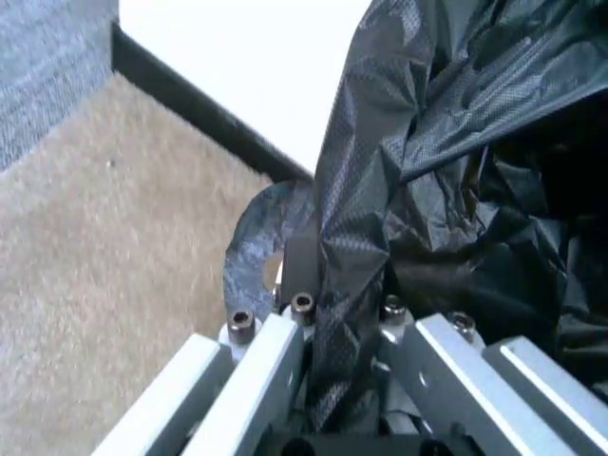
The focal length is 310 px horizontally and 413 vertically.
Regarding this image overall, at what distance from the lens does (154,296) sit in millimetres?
374

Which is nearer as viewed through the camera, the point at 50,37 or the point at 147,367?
the point at 147,367

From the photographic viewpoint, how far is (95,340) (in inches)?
12.98

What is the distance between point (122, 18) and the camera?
0.44m

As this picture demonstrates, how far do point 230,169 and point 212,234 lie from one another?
0.320 feet

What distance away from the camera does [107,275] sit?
0.36 m

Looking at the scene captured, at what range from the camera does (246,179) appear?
1.655 feet

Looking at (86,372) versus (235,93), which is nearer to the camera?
(86,372)

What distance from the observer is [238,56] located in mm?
422

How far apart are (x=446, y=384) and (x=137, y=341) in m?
0.36

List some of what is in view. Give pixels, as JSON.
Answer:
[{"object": "film", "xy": [417, 181]}]

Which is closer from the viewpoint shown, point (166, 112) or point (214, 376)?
point (214, 376)

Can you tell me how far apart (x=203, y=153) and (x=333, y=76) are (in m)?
0.22

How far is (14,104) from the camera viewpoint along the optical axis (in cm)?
39.1

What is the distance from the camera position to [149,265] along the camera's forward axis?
386mm

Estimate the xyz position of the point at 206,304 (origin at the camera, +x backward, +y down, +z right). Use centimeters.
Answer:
(-39.7, 7.2, -12.2)

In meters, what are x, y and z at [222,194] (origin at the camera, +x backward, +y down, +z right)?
(-0.474, -0.041, -0.121)

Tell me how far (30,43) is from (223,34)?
0.28 metres
